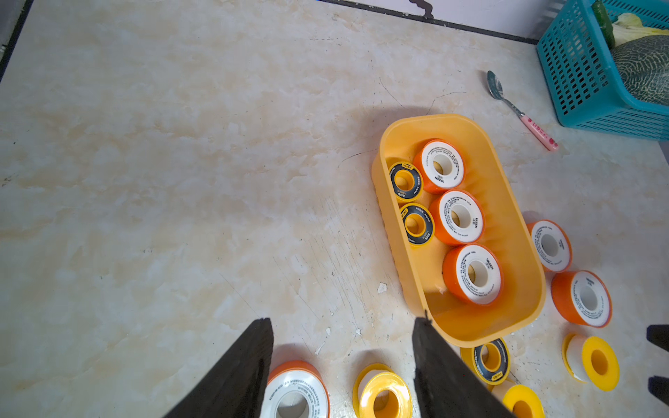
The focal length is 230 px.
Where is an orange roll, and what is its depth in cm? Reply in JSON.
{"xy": [437, 161], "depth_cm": 34.2}
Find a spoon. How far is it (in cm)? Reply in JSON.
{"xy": [549, 142], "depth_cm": 40.4}
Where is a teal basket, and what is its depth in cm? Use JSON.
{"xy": [596, 105], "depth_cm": 38.1}
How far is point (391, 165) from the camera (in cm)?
33.6
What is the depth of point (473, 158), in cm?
33.5
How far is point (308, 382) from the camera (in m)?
0.225
